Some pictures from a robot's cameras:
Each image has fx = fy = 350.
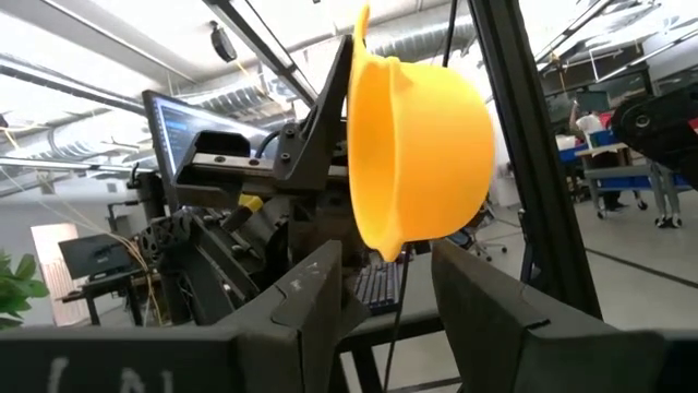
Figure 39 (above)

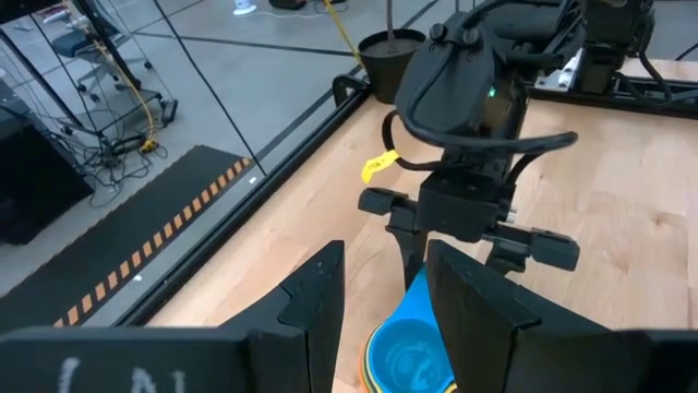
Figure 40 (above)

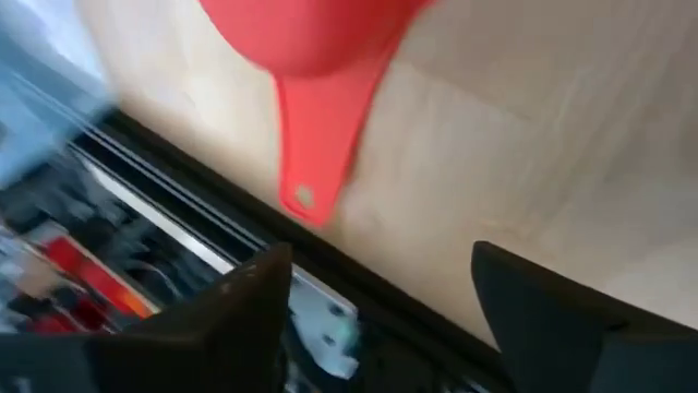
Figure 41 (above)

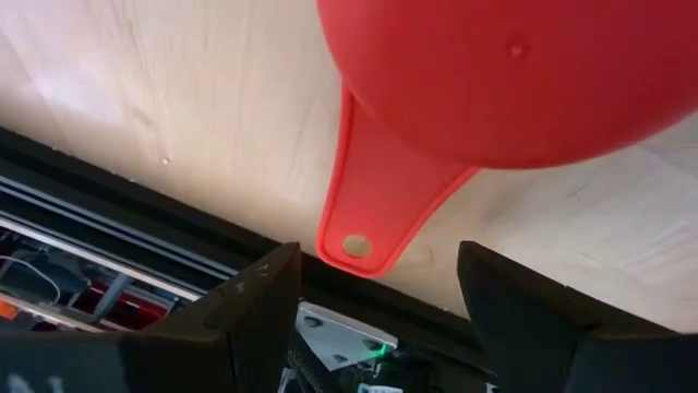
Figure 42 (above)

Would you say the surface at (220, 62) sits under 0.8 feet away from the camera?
yes
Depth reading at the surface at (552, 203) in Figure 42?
0.4 feet
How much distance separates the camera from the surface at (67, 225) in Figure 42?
0.5 feet
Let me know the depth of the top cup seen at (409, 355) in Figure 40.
1.0 feet
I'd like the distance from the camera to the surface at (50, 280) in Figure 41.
8.7 feet
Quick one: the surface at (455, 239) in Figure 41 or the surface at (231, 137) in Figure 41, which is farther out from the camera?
the surface at (231, 137) in Figure 41
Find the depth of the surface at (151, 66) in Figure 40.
11.1 feet
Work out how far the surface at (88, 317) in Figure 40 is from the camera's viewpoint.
4.9 feet
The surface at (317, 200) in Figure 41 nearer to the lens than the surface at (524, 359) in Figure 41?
no
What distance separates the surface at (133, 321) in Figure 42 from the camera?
8.5 feet
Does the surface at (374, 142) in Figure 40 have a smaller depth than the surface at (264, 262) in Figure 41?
no
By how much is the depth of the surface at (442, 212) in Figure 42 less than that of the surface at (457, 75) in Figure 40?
0.3 feet
